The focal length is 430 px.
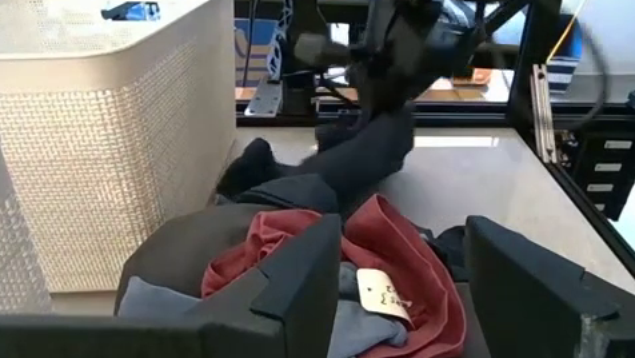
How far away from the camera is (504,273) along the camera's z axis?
0.255ft

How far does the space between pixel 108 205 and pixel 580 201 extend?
52.3 centimetres

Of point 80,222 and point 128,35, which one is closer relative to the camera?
point 80,222

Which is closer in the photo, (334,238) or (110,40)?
(334,238)

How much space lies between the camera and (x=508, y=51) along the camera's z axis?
2.742 feet

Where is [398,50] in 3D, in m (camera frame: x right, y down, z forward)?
(0.073, -0.116, 0.379)

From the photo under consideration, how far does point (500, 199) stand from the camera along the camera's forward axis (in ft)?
1.728

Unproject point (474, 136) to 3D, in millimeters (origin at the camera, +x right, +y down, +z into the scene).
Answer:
(249, -67, 666)

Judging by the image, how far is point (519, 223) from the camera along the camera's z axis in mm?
486

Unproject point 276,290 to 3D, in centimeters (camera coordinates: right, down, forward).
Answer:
(-0.6, 1.7, 6.8)

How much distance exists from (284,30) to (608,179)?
604 millimetres

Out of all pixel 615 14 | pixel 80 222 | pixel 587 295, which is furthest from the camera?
pixel 615 14

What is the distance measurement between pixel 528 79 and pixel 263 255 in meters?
0.547

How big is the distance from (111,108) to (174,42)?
96 millimetres

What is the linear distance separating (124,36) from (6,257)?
0.469 meters

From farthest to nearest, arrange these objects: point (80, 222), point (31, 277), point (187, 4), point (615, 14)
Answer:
point (615, 14) > point (187, 4) > point (80, 222) > point (31, 277)

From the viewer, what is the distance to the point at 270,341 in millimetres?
55

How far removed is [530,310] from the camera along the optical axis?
69 millimetres

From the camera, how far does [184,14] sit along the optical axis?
0.384 m

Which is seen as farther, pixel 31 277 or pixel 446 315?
pixel 446 315

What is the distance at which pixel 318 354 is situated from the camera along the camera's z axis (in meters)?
0.082

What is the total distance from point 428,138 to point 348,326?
44.0cm

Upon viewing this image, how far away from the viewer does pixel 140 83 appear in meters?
0.314
